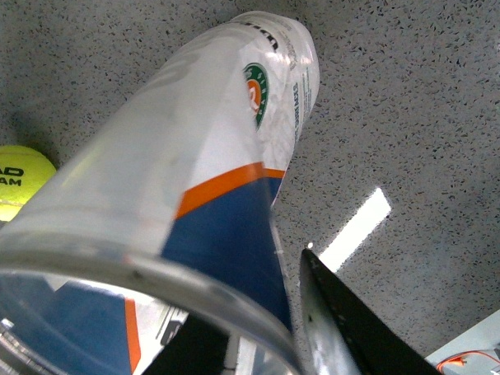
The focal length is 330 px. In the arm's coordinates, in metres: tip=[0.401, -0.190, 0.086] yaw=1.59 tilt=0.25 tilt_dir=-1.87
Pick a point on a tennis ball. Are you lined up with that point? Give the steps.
Tennis ball: at (10, 173)
Where the gripper would land: (300, 128)
Offset right in the image ≈ -0.222 m
Offset up in the image ≈ -0.040 m
Image right, in the arm's axes = (cos(yaw), sin(yaw)) = (cos(1.59), sin(1.59)) = (-0.019, 1.000)
Image up, in the arm's axes = (-sin(yaw), cos(yaw)) = (-1.000, -0.019)
Move = offset right × image right + offset up × image up = -0.222 × (-0.019, 1.000) + (-0.040) × (-1.000, -0.019) = (0.044, -0.221) m
New position = tip + move = (0.401, -0.190) + (0.044, -0.221) = (0.445, -0.411) m
Length of the move = √(0.044² + (-0.221)²) = 0.225 m
Lined up (within 0.02 m)? 0.225 ≥ 0.02, so no
